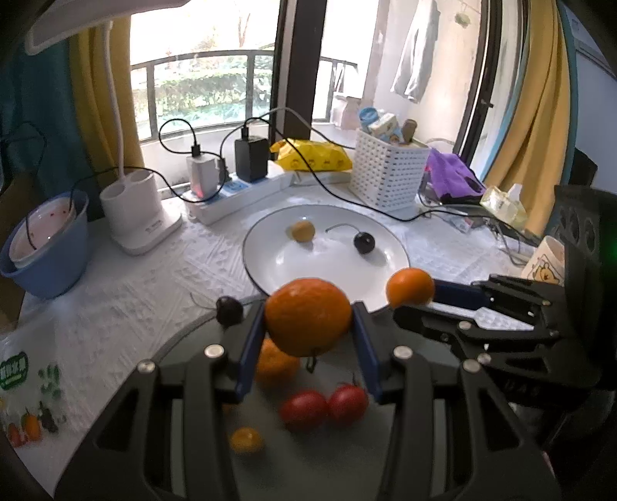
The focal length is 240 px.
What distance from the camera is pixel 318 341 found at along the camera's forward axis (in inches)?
4.00

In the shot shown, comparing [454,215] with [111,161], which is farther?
[454,215]

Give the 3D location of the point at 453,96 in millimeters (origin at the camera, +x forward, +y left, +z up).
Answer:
(1015, -903, 938)

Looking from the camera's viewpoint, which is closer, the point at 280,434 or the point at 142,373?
the point at 142,373

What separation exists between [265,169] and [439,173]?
0.337m

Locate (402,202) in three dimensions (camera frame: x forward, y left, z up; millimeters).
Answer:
(373, -162, 79)

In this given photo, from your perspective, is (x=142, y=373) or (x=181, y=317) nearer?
(x=142, y=373)

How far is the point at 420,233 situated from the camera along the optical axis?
334mm

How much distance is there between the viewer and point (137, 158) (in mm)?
267

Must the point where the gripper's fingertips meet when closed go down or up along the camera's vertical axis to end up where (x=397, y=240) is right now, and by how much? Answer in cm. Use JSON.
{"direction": "up", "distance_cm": 4.5}

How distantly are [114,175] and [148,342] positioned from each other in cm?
25.5

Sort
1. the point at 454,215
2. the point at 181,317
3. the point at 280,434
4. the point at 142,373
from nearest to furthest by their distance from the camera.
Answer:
1. the point at 142,373
2. the point at 280,434
3. the point at 181,317
4. the point at 454,215

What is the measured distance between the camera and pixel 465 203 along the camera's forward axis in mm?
391

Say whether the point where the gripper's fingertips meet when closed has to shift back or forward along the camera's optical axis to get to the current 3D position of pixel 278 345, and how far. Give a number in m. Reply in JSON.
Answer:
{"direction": "back", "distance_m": 0.023}

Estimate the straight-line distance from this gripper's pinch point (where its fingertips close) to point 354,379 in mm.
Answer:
90

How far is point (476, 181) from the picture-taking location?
455 millimetres

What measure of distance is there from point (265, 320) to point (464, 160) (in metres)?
1.096

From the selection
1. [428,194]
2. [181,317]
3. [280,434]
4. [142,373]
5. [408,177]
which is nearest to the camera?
[142,373]

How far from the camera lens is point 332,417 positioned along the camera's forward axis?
0.131 m

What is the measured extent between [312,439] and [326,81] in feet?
7.594

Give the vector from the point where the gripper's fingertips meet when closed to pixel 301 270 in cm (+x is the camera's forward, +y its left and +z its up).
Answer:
(12.1, 0.5, 1.2)

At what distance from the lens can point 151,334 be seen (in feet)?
0.575

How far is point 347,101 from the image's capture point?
5.745 ft

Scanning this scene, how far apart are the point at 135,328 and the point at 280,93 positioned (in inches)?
17.90

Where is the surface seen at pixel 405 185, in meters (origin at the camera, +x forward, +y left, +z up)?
(0.347, -0.159, 0.103)

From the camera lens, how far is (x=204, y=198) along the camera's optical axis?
0.306 m

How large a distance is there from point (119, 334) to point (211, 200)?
211 mm
